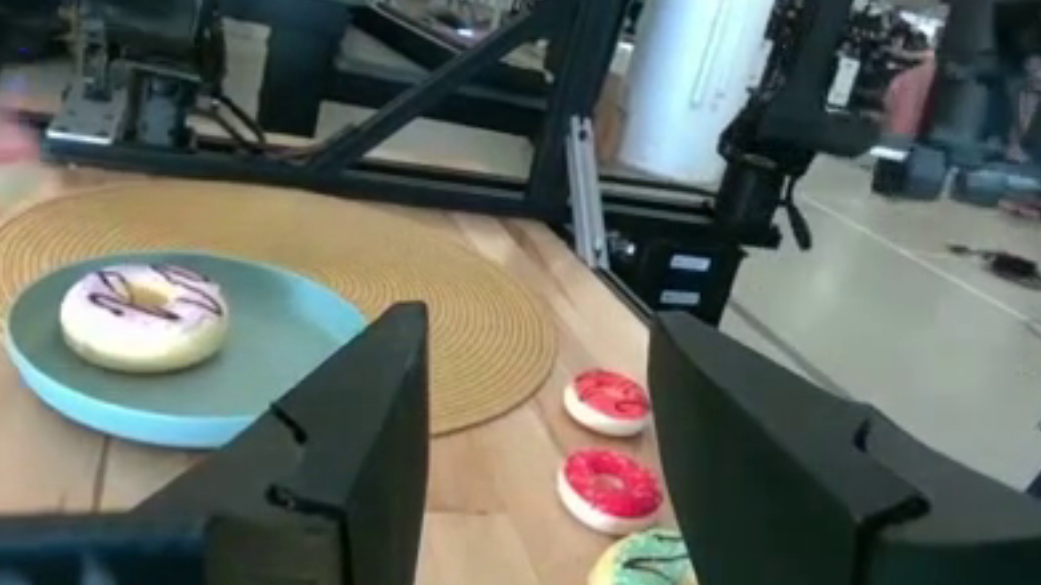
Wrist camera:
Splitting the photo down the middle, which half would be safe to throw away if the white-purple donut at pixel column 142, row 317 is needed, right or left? right
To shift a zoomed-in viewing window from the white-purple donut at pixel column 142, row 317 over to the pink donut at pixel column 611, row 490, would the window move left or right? right
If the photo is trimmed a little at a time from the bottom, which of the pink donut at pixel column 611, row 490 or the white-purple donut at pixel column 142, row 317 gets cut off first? the pink donut
